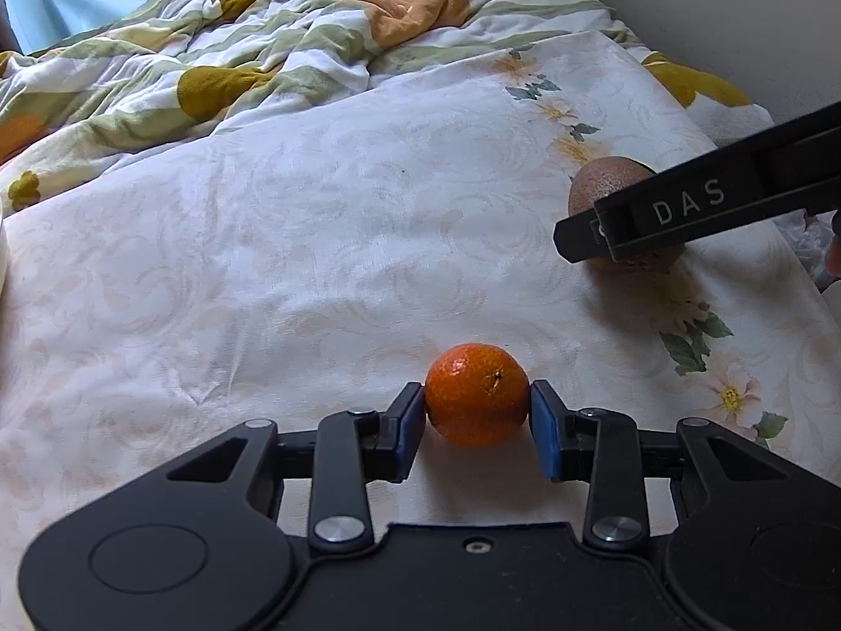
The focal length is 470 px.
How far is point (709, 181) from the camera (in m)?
0.09
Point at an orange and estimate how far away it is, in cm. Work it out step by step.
Location: (476, 387)
Endpoints: (476, 343), (476, 447)
Size in the image = 447 − 343 = 104 px
Real size ≈ 3.2 cm
Distance = focal length × real size ÷ size in the image = 470 × 3.2 ÷ 104 = 14.5 cm
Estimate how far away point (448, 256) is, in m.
0.20
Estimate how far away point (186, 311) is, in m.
0.18
